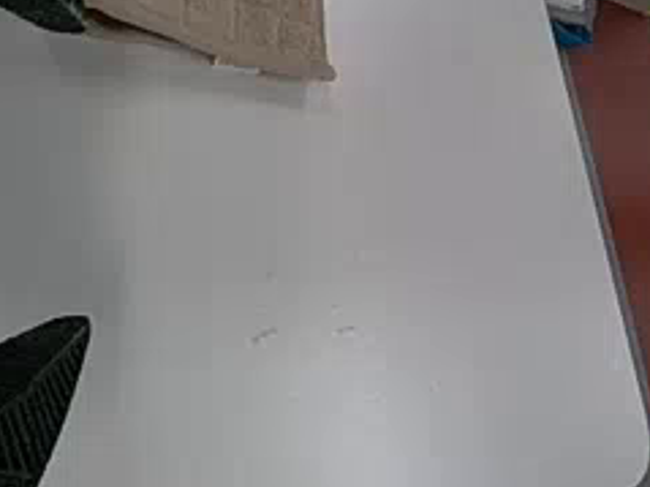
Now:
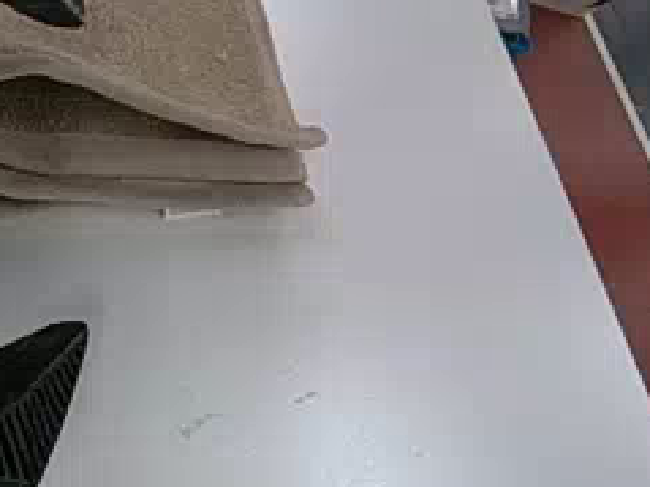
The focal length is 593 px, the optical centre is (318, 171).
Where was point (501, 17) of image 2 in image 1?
[565, 8]
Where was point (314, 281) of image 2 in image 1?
[356, 242]
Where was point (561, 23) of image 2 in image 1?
[627, 19]
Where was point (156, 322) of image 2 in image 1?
[231, 256]
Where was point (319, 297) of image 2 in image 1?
[359, 255]
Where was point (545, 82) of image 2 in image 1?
[600, 79]
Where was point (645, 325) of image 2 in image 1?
out of view
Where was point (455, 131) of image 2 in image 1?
[495, 128]
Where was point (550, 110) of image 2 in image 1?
[601, 107]
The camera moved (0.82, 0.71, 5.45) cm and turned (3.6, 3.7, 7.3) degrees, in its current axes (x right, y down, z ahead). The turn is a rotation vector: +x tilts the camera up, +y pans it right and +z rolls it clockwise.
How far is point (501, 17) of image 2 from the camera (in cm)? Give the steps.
Same point in image 1: (565, 8)
Lens distortion: small
With the camera's turn undone = (565, 8) rotated by (-3.6, -3.7, -7.3) degrees = (498, 24)
Disparity in y = 24 - 17 = 7 px, too small to triangulate
Estimated depth ~ 210.7 cm
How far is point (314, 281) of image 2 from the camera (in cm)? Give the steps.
Same point in image 1: (356, 242)
Lens distortion: small
With the camera's turn undone = (356, 242) rotated by (-3.6, -3.7, -7.3) degrees = (329, 277)
Disparity in x = 329 - 314 = 15 px
Pixels from centre = 329 - 318 = 11 px
Depth = (focal length * move right - pixels from centre * move ahead) / disparity = (593 * 0.82 - 11 * 5.45) / 15 = (486.26 - 59.95) / 15 = 426.31 / 15 = 28.4 cm
